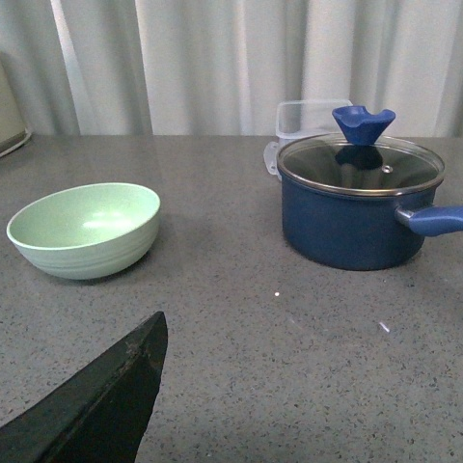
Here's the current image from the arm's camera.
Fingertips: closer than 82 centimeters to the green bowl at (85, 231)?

yes

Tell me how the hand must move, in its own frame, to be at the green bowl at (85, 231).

left by 22.8 centimeters, down by 13.5 centimeters and forward by 28.7 centimeters

